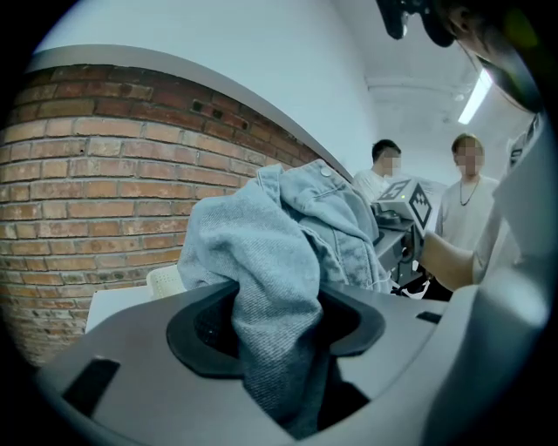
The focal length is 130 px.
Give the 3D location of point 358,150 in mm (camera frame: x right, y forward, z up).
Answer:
(830, 1095, 703)

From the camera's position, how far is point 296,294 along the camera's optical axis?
0.250ft

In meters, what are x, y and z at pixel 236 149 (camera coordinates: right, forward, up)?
(-0.152, 0.463, 0.276)

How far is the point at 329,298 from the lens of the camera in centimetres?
7.8

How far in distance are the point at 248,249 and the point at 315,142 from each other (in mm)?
699

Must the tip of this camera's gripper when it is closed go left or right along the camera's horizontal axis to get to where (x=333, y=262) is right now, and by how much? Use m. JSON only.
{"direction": "right", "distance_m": 0.041}

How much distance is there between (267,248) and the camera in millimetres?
86

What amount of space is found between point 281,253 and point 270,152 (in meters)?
0.60

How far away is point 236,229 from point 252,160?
0.51 meters

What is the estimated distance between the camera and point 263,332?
2.77 inches

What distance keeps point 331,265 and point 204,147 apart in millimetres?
491

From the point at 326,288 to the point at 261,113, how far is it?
0.58 m

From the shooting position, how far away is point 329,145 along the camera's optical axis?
0.67 metres

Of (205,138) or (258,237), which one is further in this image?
(205,138)

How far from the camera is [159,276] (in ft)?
0.88

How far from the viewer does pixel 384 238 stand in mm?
142

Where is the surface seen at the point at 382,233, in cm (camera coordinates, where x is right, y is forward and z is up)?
(15.0, 15.5, -1.8)

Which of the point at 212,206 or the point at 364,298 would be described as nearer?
the point at 364,298

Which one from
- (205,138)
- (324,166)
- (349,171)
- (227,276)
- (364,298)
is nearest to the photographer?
(364,298)

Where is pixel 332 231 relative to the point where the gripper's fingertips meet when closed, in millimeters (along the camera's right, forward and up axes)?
(44, 5, 43)

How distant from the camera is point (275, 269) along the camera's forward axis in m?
0.08

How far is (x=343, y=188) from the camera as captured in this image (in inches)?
5.26

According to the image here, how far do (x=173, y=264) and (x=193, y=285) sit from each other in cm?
46.0

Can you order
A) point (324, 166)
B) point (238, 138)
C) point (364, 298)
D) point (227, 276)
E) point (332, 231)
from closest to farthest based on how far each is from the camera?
point (364, 298) → point (227, 276) → point (332, 231) → point (324, 166) → point (238, 138)

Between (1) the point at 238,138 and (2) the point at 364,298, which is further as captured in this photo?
(1) the point at 238,138

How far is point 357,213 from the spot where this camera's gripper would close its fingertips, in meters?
0.10

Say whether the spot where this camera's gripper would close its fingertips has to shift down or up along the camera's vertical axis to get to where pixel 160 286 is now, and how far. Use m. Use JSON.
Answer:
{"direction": "down", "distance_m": 0.128}
